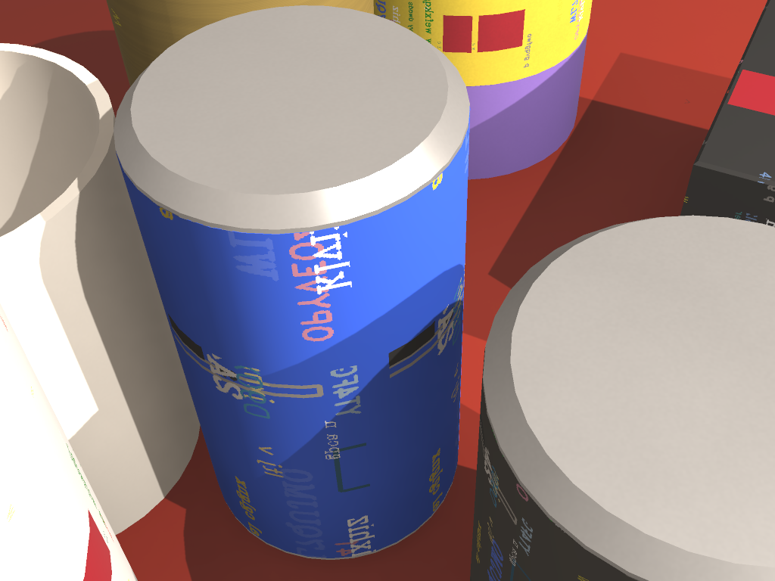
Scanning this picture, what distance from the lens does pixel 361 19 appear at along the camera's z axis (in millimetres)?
191

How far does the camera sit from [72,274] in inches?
7.63

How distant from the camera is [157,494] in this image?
25.5 centimetres

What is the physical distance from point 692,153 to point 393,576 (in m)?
0.195

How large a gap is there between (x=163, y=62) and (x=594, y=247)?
88 millimetres

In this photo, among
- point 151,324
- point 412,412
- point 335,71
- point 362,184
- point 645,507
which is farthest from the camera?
point 151,324

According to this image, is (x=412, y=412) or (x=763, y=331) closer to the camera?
(x=763, y=331)

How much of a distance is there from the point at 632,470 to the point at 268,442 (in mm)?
93

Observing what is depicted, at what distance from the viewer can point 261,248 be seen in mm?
160

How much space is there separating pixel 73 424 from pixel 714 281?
0.465 feet

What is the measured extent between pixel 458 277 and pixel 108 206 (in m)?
0.074

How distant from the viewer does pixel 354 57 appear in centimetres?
18.2

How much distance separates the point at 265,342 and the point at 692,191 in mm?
114

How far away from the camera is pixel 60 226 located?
0.186 m

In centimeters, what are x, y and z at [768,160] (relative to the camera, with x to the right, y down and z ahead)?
(8.9, -3.0, 22.4)

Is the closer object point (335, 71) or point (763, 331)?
point (763, 331)

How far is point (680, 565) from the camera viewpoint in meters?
0.125

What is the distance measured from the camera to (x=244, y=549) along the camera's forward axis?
24.7cm

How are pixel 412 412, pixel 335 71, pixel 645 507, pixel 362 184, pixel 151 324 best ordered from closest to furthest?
pixel 645 507 < pixel 362 184 < pixel 335 71 < pixel 412 412 < pixel 151 324

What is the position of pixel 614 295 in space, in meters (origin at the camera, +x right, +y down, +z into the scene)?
(0.037, 0.001, 0.155)

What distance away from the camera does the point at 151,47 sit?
0.250 meters

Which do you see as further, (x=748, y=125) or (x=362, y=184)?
(x=748, y=125)

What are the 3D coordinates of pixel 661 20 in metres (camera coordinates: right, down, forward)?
(0.117, -0.115, 0.408)
